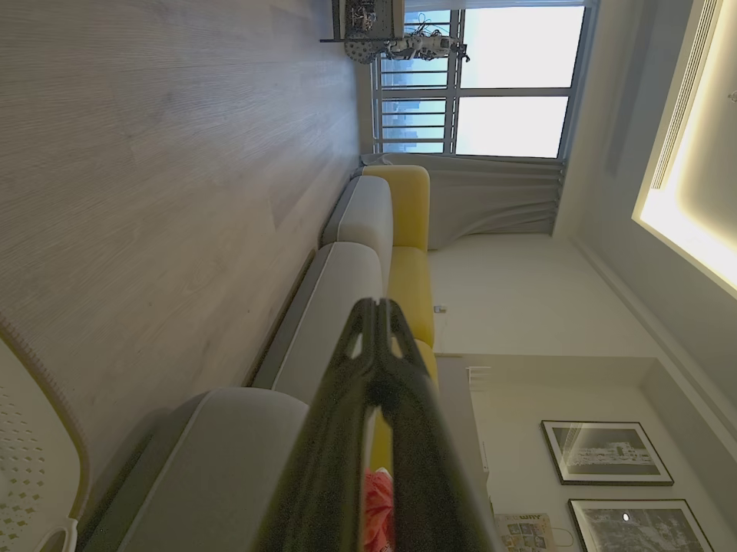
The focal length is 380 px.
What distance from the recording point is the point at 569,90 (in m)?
3.419

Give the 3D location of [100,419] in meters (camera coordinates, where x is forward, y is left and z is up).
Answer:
(0.626, 0.438, -0.236)

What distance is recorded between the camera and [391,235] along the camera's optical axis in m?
2.575

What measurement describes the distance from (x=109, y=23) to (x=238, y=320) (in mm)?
754

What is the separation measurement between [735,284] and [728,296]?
106 mm

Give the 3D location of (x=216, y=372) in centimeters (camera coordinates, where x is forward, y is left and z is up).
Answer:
(99.8, 39.5, -25.0)

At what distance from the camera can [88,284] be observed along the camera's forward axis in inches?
23.56

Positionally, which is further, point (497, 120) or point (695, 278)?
point (497, 120)

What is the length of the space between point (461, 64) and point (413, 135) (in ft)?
2.560

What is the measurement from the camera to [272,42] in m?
1.341

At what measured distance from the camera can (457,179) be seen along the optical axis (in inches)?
145.17

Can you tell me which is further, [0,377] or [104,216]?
[104,216]

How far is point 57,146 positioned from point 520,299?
3.014 m

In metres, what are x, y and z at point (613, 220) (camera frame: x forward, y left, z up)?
(3.297, -2.242, 0.512)

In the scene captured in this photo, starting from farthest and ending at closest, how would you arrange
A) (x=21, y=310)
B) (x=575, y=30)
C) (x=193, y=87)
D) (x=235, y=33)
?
(x=575, y=30)
(x=235, y=33)
(x=193, y=87)
(x=21, y=310)

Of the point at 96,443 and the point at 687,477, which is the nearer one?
the point at 96,443

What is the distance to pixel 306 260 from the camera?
1.827 metres

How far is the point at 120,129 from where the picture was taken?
2.137 ft

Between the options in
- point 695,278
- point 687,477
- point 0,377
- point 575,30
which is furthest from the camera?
point 575,30

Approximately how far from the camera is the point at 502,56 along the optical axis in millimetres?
3353

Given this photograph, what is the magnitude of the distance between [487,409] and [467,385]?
13.86 inches

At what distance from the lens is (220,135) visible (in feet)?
3.284

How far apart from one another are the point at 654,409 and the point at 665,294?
2.916ft
